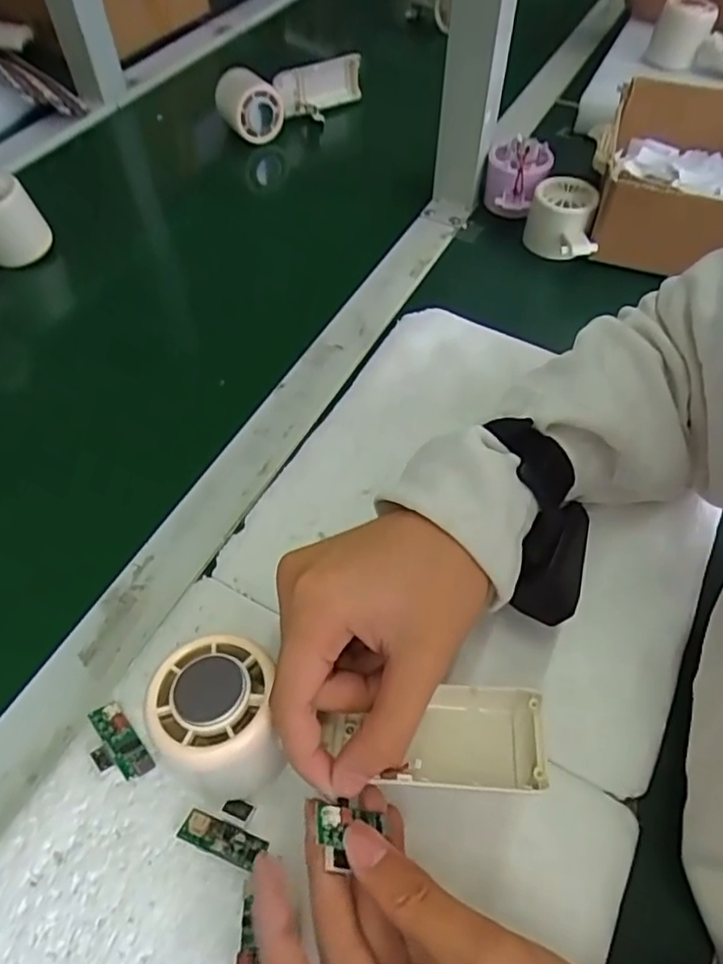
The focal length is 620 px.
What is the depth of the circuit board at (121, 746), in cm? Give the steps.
Edge pixels: (94, 710), (136, 777)
True span: about 3.8 cm
Span in pixels = sqrt((136 - 94)^2 + (777 - 710)^2) = 79 px
Distance from the camera = focal length * true span / span in pixels = 620 * 3.8 / 79 = 29.8 cm
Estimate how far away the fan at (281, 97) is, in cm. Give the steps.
Edge pixels: (217, 109), (361, 92)
True span: about 15.6 cm
Span in pixels = sqrt((361 - 217)^2 + (109 - 92)^2) = 145 px
Distance from the camera = focal length * true span / span in pixels = 620 * 15.6 / 145 = 66.7 cm
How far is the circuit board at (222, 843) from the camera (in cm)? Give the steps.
Edge pixels: (188, 813), (266, 851)
True span: about 3.8 cm
Span in pixels = sqrt((266 - 188)^2 + (851 - 813)^2) = 87 px
Distance from the camera = focal length * true span / span in pixels = 620 * 3.8 / 87 = 27.1 cm
